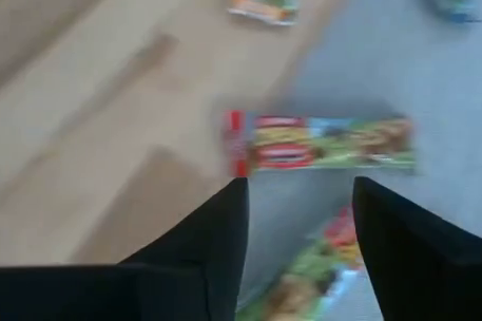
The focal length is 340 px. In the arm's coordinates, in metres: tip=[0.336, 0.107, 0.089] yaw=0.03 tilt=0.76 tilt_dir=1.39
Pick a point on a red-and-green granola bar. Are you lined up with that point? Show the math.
Red-and-green granola bar: pixel (321, 144)
Going straight down, the gripper lands at: (250, 225)
Offset right in the picture ≈ 0.038 m
Offset up in the picture ≈ 0.046 m
Picture right, in the arm's axes = (cos(yaw), sin(yaw)) = (cos(0.03), sin(0.03)) = (1.000, 0.030)
Picture up, in the arm's axes = (-sin(yaw), cos(yaw)) = (-0.030, 1.000)
Move = offset right · picture right + offset up · picture up = 0.038 · (1.000, 0.030) + 0.046 · (-0.030, 1.000) = (0.037, 0.047) m
Target = tip + move = (0.336, 0.107) + (0.037, 0.047) = (0.373, 0.154) m
Length of the move = √(0.037² + 0.047²) = 0.060 m
Lined up (within 0.02 m)? 0.060 ≥ 0.02, so no
